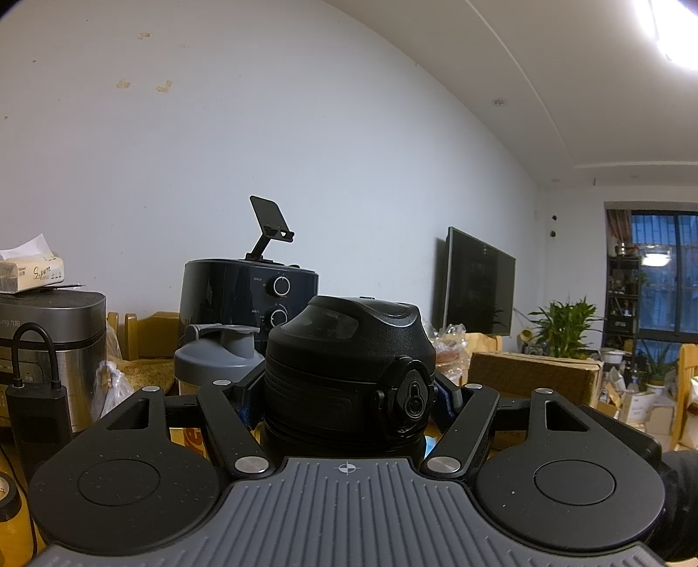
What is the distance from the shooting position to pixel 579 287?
2.611m

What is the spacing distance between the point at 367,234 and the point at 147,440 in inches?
49.37

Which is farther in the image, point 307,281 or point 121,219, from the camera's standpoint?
point 121,219

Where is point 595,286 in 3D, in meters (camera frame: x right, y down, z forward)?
(2.438, -0.068, 2.489)

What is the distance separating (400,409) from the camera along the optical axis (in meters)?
0.106

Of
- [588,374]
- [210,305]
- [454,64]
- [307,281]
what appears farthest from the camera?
[454,64]

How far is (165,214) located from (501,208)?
2159 millimetres

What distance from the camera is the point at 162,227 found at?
78.3 centimetres

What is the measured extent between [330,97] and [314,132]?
199 mm

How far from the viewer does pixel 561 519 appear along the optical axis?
0.040 m

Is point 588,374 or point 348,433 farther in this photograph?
point 588,374

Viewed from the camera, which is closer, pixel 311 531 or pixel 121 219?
pixel 311 531

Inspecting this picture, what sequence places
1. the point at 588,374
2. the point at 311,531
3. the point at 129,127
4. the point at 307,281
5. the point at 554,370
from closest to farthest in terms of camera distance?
the point at 311,531 < the point at 588,374 < the point at 554,370 < the point at 307,281 < the point at 129,127

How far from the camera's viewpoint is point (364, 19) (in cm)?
115.8

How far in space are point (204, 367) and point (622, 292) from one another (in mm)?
3557

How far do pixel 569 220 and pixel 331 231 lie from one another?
2830 millimetres

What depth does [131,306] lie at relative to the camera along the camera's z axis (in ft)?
2.415

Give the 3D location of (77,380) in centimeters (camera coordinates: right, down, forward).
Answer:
(-34.7, 11.3, 29.9)

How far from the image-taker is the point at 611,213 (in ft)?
8.013

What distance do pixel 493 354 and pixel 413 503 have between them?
52.0cm

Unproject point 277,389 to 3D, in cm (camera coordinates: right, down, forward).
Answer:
(-2.7, 3.7, 11.9)

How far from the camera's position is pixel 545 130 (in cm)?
185.0

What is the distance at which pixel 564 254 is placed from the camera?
8.943 ft
